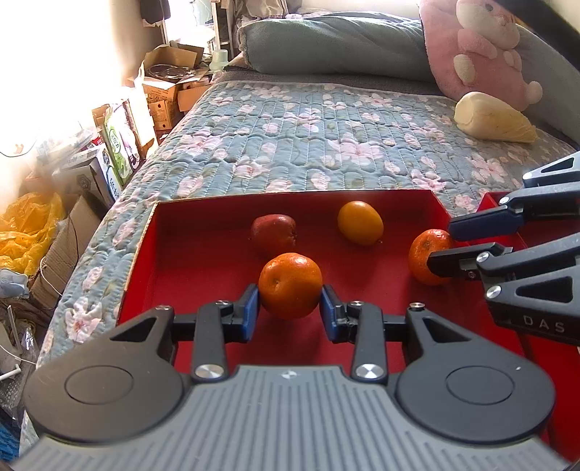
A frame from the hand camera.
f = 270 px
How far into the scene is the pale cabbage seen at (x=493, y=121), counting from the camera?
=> Close to 33.7 cm.
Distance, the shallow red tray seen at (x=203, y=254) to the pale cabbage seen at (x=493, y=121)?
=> ~47.5 cm
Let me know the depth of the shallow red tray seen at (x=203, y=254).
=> Roughly 20.1 cm.
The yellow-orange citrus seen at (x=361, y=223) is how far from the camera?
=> The yellow-orange citrus seen at (x=361, y=223) sits about 20.1 cm away.
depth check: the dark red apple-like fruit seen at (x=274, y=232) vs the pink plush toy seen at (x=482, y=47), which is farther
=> The pink plush toy is further.
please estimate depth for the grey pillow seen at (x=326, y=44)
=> 51.7 cm from the camera.
